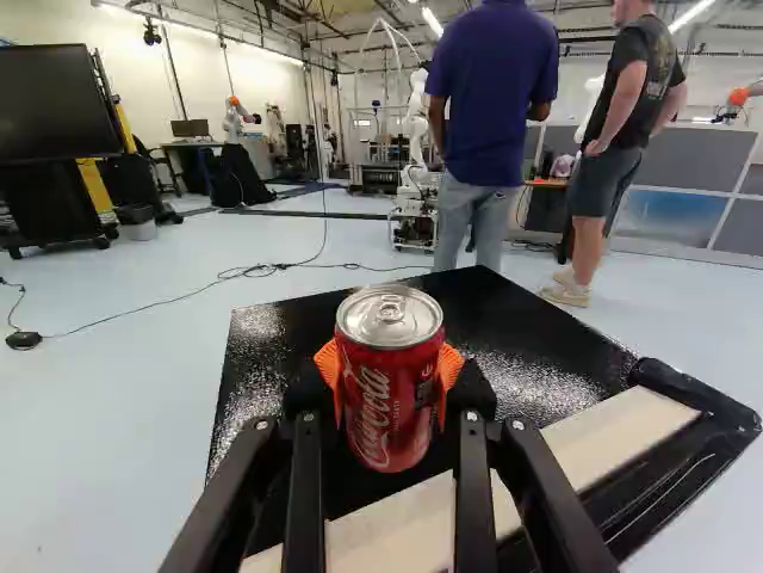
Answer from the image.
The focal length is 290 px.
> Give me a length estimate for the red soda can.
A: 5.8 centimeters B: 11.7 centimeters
B
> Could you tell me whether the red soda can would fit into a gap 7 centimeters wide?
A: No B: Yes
B
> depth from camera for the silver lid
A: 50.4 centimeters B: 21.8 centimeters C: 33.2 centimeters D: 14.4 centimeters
D
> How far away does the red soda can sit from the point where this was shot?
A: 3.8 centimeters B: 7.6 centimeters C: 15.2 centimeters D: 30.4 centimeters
C
